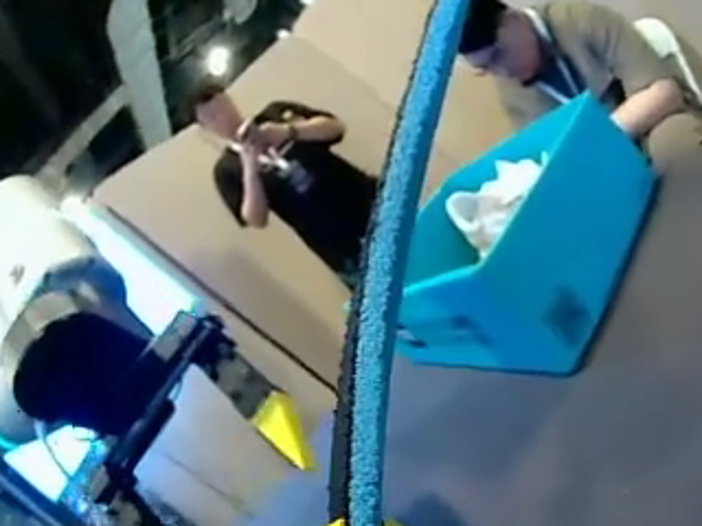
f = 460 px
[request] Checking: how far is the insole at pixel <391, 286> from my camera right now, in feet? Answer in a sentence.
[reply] The depth of the insole at pixel <391, 286> is 0.3 feet.
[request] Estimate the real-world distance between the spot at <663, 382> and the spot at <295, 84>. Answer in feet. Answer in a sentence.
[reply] The spot at <663, 382> and the spot at <295, 84> are 7.9 feet apart.
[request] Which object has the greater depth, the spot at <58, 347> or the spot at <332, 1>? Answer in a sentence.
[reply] Of the spot at <58, 347> and the spot at <332, 1>, the one farther from the camera is the spot at <332, 1>.
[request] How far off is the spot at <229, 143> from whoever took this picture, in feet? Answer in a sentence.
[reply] The spot at <229, 143> sits 7.2 feet from the camera.
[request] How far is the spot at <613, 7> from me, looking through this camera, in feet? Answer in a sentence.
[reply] From the look of it, the spot at <613, 7> is 3.8 feet from the camera.
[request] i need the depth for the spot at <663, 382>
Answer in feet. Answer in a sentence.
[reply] The camera sees the spot at <663, 382> at a depth of 0.9 feet.
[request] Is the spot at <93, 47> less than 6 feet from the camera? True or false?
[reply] false
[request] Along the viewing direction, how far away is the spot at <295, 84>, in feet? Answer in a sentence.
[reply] In this image, the depth of the spot at <295, 84> is roughly 7.8 feet.
